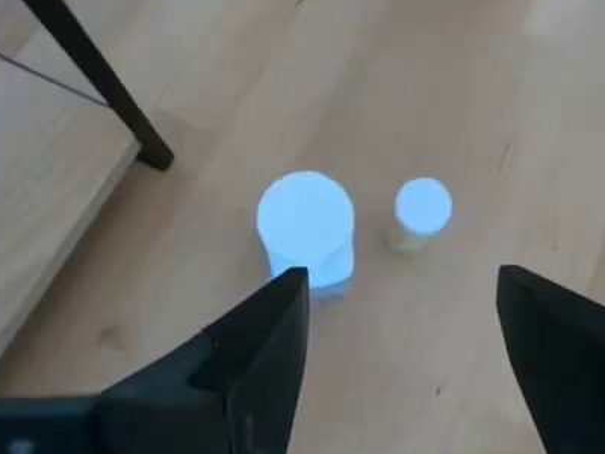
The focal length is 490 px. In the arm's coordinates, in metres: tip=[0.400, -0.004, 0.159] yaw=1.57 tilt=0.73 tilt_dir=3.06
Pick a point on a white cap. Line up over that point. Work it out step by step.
White cap: at (422, 202)
Going straight down, the gripper lands at: (361, 351)
Gap right in the picture ≈ 0.023 m
Gap up in the picture ≈ 0.062 m
Picture right, in the arm's axes = (cos(yaw), sin(yaw)) = (cos(1.57), sin(1.57)) = (0.001, 1.000)
Picture up, in the arm's axes = (-sin(yaw), cos(yaw)) = (-1.000, 0.001)
Move = gap right × picture right + gap up × picture up = 0.023 × (0.001, 1.000) + 0.062 × (-1.000, 0.001) = (-0.062, 0.023) m
New position = tip + move = (0.400, -0.004) + (-0.062, 0.023) = (0.338, 0.019) m
Distance to move = √((-0.062)² + 0.023²) = 0.066 m
Lined up before the move (within 0.02 m)? 0.066 ≥ 0.02, so no
